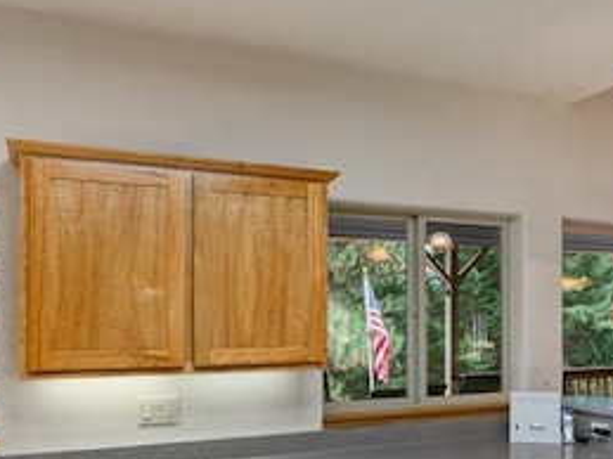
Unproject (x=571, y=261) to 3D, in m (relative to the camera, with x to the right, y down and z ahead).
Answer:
(1.87, 0.23, 4.58)

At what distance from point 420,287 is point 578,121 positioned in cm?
137

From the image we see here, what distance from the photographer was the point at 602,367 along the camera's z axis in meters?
5.24

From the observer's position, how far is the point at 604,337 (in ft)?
17.2

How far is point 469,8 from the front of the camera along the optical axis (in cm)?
269

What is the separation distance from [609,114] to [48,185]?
3.06 meters

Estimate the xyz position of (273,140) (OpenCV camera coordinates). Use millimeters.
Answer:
(-132, -390, 3199)

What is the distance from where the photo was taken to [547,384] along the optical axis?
3.56 meters

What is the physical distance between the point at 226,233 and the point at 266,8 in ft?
2.90

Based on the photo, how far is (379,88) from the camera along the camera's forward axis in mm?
3414

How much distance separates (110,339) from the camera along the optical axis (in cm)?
255

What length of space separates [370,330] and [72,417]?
1.43m

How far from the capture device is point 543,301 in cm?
359

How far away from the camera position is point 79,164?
2.57 meters

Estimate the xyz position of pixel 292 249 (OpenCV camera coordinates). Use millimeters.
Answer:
(-44, 93, 2821)

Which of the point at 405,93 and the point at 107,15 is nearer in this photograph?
the point at 107,15

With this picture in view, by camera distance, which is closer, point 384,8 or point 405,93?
point 384,8

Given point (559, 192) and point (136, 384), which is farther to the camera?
point (559, 192)

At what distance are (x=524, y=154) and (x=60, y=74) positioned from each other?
2.30 meters

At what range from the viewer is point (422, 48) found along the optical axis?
3.11 meters

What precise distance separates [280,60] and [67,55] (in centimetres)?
90
